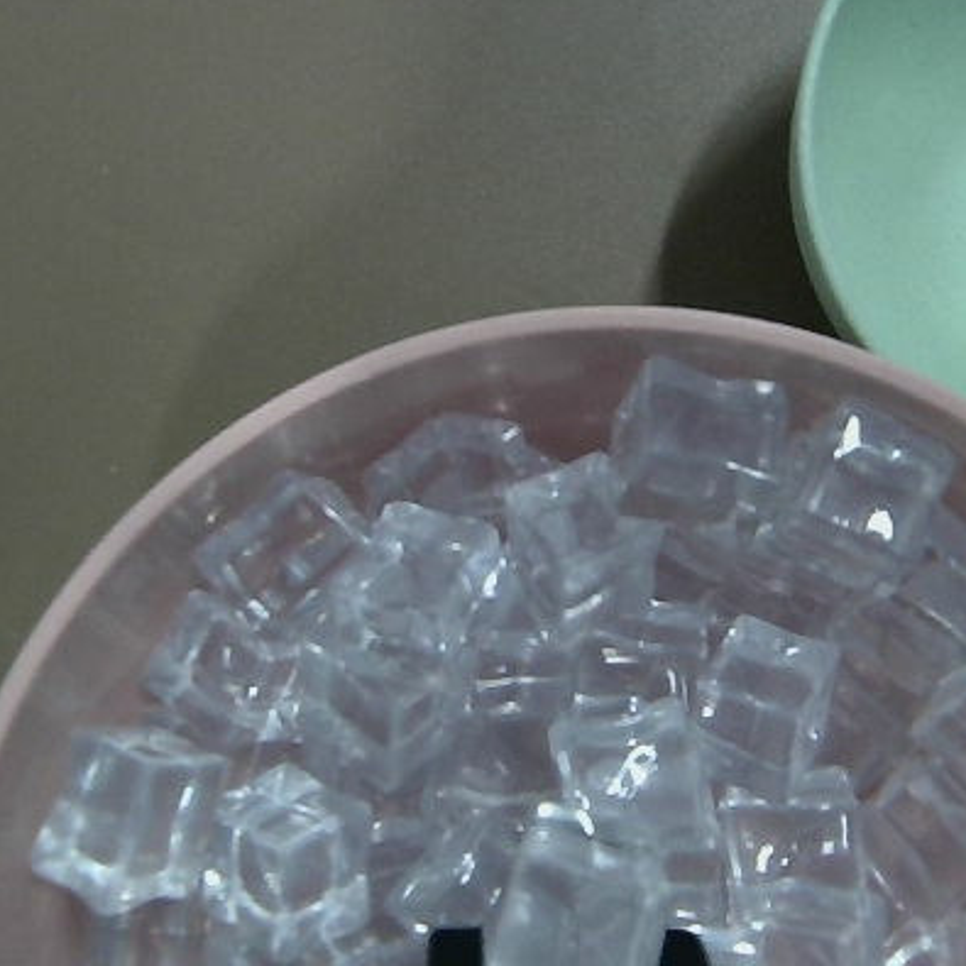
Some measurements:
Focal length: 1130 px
Input: Please work out how wide the ice at 123,837 is. Give it in inches. Round it.
Output: 1
Input: Estimate the distance between the camera and the ice at 123,837. Give it in inches. Round it.
Output: 7
